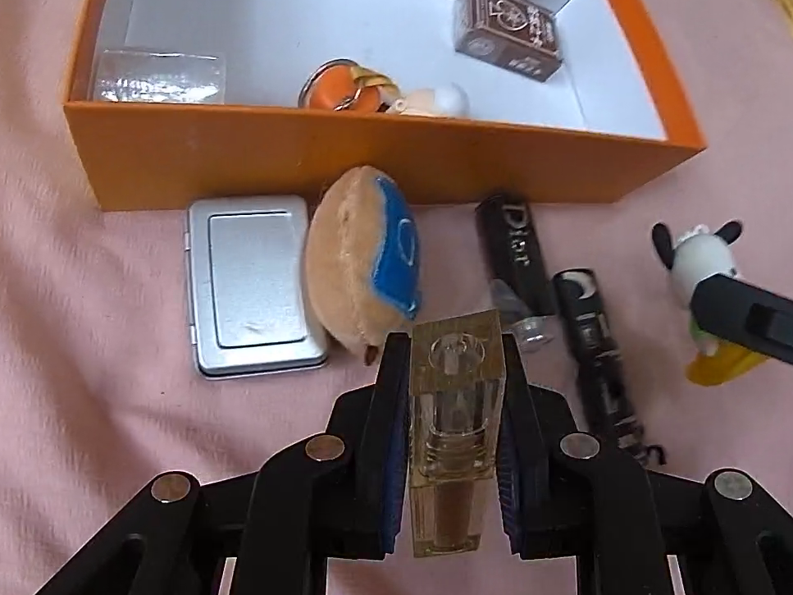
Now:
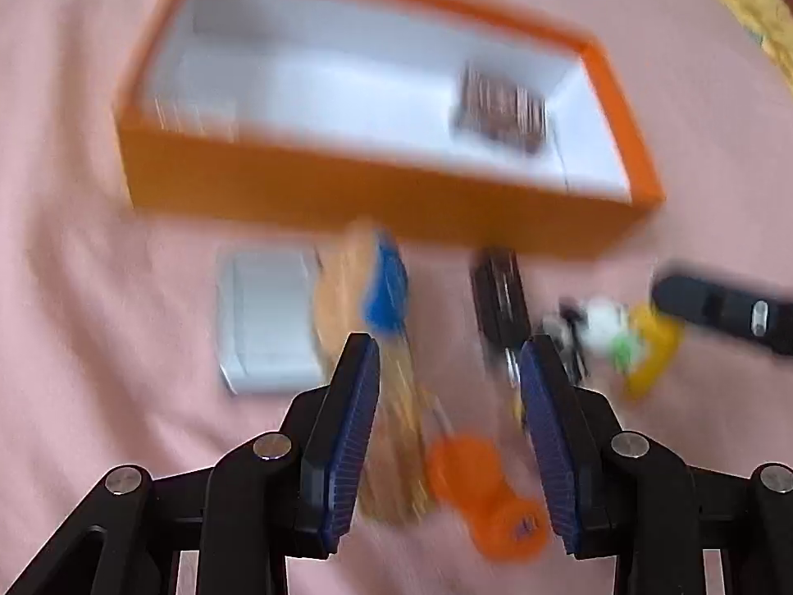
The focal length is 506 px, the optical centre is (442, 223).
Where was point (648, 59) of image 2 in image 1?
out of view
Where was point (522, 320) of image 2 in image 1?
[539, 274]
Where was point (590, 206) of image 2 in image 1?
[616, 152]
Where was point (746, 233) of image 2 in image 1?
[751, 180]
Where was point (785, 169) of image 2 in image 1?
[787, 113]
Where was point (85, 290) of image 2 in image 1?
[29, 260]
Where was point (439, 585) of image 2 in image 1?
[446, 576]
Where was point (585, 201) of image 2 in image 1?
[613, 147]
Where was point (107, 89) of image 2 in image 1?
[52, 9]
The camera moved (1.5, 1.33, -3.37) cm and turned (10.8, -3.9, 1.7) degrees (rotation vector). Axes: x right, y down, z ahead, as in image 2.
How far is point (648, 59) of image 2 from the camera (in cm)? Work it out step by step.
Same point in image 1: out of view, so can't triangulate
Estimated depth ≈ 44.4 cm
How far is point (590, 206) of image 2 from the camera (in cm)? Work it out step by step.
Same point in image 1: (616, 152)
Lens distortion: too large to triangulate
Estimated depth ≈ 22.4 cm
